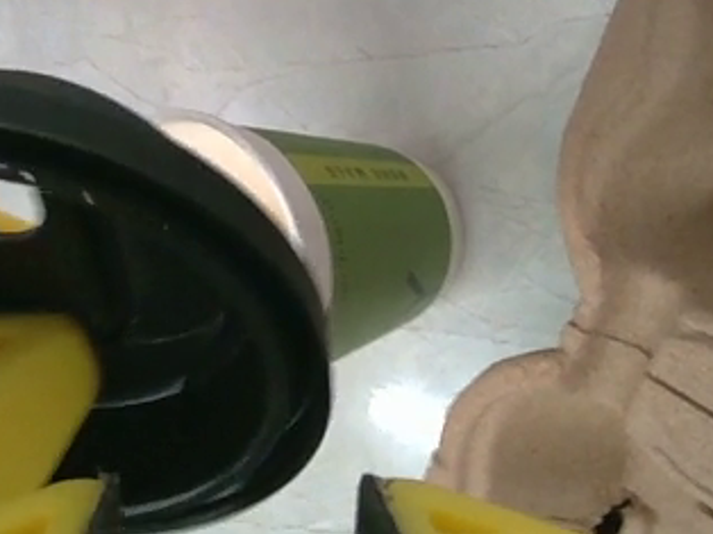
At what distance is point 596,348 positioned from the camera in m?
0.197

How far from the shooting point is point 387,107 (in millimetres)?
330

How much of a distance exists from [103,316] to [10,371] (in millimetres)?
18

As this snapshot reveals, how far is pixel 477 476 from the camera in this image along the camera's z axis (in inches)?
8.49

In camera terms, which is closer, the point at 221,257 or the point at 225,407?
the point at 221,257

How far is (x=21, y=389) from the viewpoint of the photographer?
0.121 metres

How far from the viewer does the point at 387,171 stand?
28.1 cm

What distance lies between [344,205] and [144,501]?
4.81 inches

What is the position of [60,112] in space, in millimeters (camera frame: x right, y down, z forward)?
(-33, -17, 94)

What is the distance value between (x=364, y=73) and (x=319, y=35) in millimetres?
26

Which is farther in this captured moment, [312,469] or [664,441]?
[312,469]

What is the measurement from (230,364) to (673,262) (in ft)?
0.346

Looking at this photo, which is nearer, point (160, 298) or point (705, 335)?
point (160, 298)

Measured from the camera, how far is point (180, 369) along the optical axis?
0.139 m

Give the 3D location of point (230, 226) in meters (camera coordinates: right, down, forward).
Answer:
(-0.015, -0.005, 0.103)

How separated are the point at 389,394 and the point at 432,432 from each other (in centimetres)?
2.1

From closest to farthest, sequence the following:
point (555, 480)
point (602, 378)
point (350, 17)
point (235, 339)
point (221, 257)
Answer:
point (221, 257)
point (235, 339)
point (602, 378)
point (555, 480)
point (350, 17)

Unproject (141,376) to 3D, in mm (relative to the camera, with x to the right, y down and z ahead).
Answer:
(-34, 17, 141)

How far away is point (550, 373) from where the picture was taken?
20.0 centimetres

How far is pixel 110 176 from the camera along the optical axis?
9.6cm

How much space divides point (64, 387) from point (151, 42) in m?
0.297

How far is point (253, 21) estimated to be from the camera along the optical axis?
359 mm

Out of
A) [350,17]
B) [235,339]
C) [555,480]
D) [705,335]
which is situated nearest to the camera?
[235,339]
